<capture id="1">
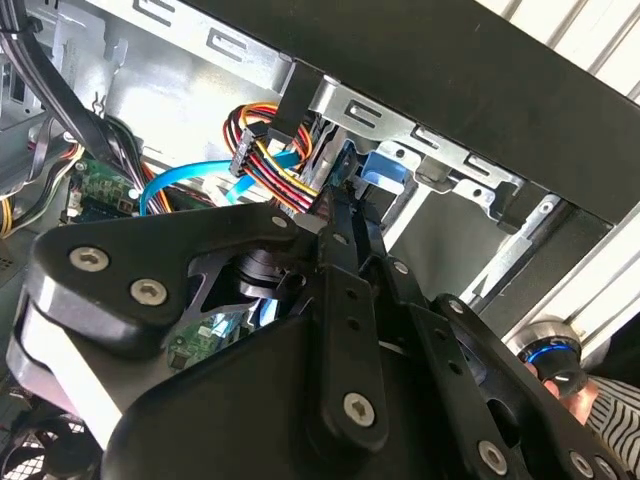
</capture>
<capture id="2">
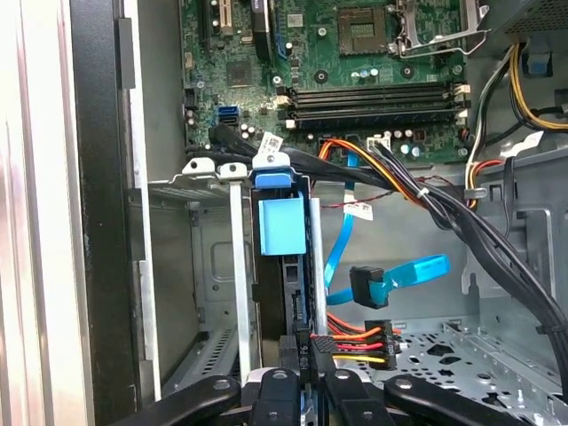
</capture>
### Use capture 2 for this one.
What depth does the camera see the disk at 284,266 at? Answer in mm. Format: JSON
{"estimate_mm": 169}

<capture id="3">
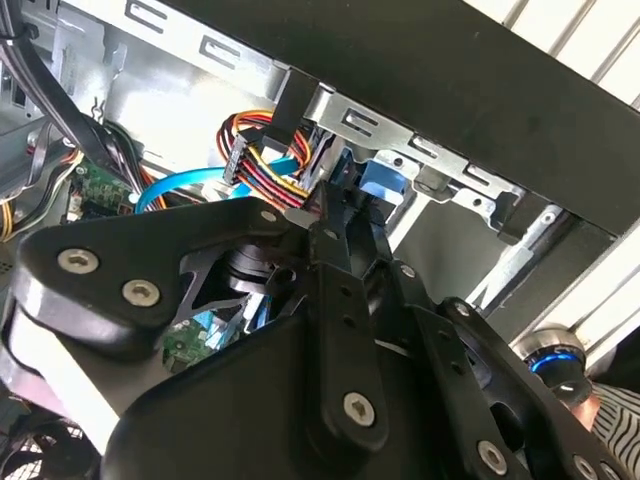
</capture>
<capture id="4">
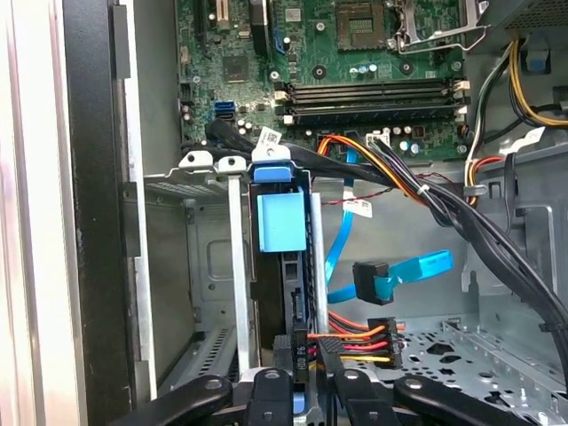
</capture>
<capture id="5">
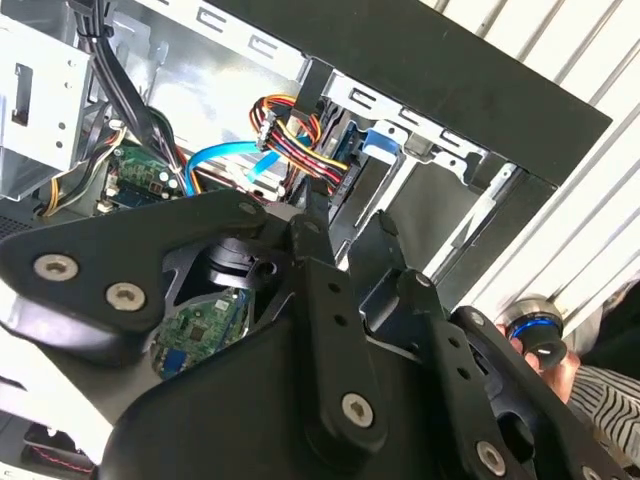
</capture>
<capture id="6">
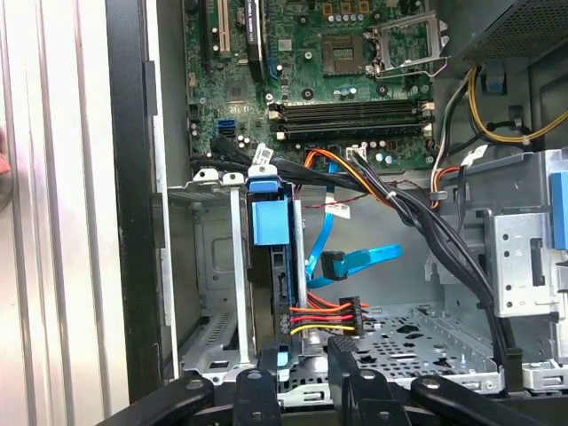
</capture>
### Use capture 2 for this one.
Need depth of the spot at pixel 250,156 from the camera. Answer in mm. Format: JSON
{"estimate_mm": 246}

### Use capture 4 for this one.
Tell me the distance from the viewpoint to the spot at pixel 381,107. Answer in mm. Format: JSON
{"estimate_mm": 292}

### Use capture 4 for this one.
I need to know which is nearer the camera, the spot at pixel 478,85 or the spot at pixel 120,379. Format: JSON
{"estimate": "spot at pixel 120,379"}

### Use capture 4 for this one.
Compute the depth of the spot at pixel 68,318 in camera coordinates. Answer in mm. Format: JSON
{"estimate_mm": 320}

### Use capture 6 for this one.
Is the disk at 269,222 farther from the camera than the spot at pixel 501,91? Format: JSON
{"estimate": false}

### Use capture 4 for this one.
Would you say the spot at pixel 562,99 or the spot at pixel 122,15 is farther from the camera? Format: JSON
{"estimate": "spot at pixel 562,99"}

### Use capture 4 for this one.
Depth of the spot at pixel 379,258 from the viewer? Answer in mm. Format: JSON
{"estimate_mm": 319}

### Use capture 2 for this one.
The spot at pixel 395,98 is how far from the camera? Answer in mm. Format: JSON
{"estimate_mm": 298}

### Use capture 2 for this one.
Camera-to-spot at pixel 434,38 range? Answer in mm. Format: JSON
{"estimate_mm": 288}

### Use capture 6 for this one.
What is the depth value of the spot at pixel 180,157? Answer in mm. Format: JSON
{"estimate_mm": 315}

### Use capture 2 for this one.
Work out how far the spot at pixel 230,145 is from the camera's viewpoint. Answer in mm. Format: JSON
{"estimate_mm": 254}

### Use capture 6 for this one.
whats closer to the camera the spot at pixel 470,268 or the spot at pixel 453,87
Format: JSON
{"estimate": "spot at pixel 470,268"}

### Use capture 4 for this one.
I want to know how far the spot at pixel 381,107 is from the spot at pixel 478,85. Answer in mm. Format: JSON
{"estimate_mm": 96}

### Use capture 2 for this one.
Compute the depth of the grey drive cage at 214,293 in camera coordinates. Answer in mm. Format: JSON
{"estimate_mm": 320}

